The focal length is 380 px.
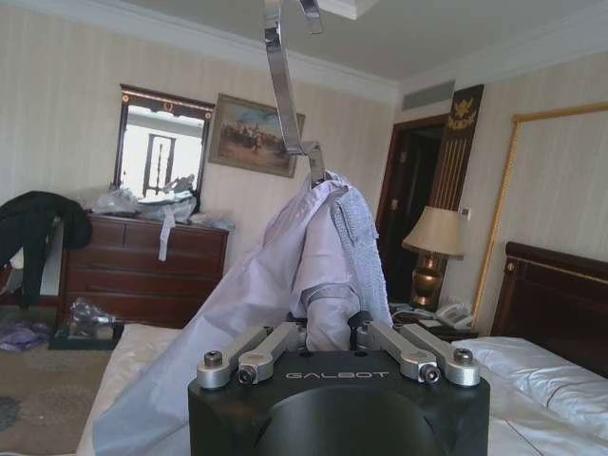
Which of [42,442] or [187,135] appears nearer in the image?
[42,442]

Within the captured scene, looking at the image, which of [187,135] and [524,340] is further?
[187,135]

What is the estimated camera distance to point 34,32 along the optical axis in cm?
282.8

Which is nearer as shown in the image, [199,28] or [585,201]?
[585,201]

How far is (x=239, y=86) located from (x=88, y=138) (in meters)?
1.341

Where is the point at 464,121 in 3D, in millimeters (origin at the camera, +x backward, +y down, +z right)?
(-2871, -863, 1220)

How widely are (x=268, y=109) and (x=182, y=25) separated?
0.977 meters

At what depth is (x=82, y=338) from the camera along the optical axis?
99.91 inches

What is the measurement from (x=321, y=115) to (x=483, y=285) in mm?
2146

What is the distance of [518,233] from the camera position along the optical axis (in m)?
2.325

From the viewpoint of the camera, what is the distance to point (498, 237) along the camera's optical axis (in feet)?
8.103

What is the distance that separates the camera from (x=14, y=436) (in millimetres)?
1692

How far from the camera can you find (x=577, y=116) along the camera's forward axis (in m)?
2.067

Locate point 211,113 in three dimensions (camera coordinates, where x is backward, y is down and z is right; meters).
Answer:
(-3.283, -1.051, -0.831)

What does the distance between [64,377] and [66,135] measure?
1900mm

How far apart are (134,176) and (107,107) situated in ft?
1.923

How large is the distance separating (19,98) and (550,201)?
379.0 cm

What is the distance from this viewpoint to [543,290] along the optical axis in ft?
6.799

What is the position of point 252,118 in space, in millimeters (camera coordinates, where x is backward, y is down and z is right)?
(-3429, -1053, -492)

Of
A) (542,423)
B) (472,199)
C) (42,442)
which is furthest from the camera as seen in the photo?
(472,199)

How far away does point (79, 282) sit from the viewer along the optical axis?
9.070ft

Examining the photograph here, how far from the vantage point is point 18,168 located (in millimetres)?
2922

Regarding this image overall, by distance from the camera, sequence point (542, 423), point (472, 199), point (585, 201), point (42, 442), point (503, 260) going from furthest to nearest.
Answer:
1. point (472, 199)
2. point (503, 260)
3. point (585, 201)
4. point (42, 442)
5. point (542, 423)
